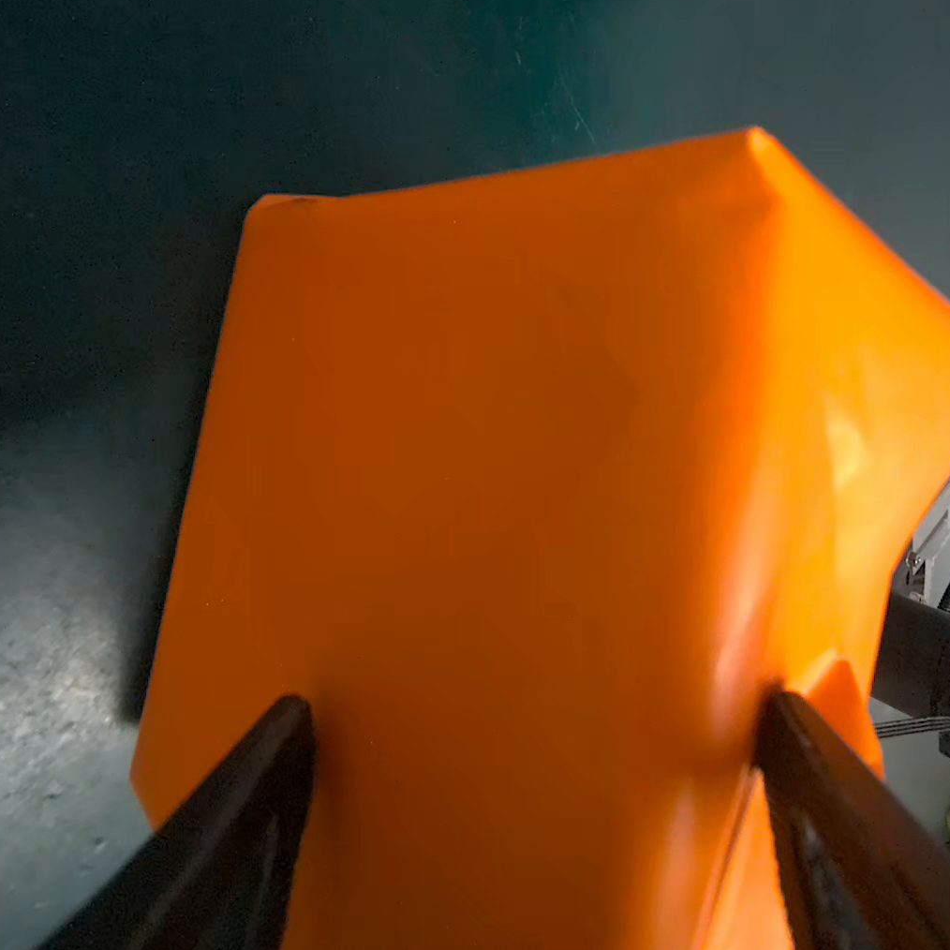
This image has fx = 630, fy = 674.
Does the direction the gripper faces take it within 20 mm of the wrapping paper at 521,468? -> no
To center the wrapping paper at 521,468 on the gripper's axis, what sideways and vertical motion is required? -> left 2 mm, up 41 mm
